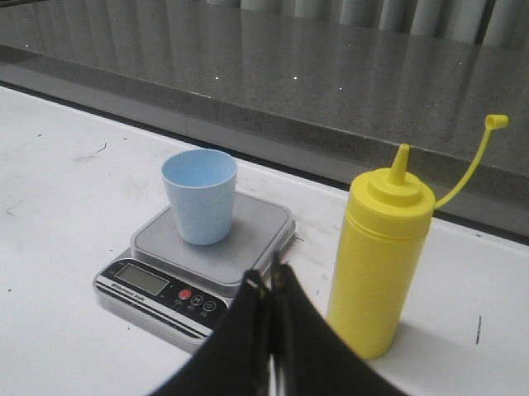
- Next: overall length of the cup.
- Judging from the image, the cup is about 100mm long.
- how wide the cup is?
- The span of the cup from edge to edge is 63mm.
- Between the yellow bottle @ [390, 208] and the cup @ [199, 176], how far is it?
- Taking depth into account, the cup @ [199, 176] and the yellow bottle @ [390, 208] are 216mm apart.
